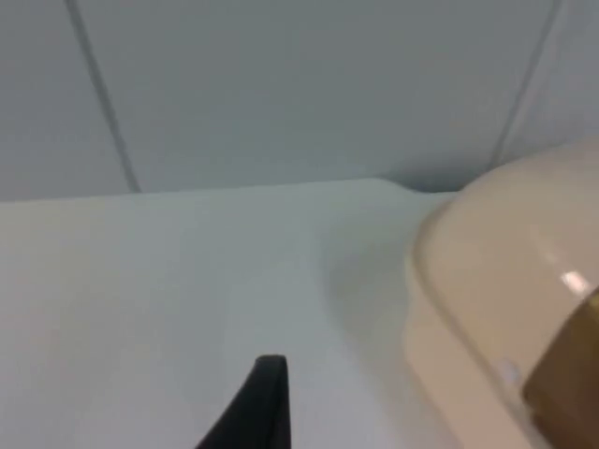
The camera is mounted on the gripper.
**Question:** So how far away from us is the grey panelled partition wall at column 299, row 84 in this picture?
**Answer:** 531mm

**Question:** Estimate the camera's range to the spot at column 135, row 142.
**Answer:** 562mm

**Question:** Which is farther from the spot the photo was taken from, the spot at column 219, row 407 or the spot at column 443, row 95?
**Answer:** the spot at column 443, row 95

**Question:** depth of the spot at column 357, row 435
**Answer:** 472mm

**Question:** For the log: distance between the grey panelled partition wall at column 299, row 84 and the spot at column 443, row 95?
**Answer:** 146mm

**Question:** What is the true 3D distance from the spot at column 167, row 65 to the spot at column 135, row 142?
**Answer:** 101mm

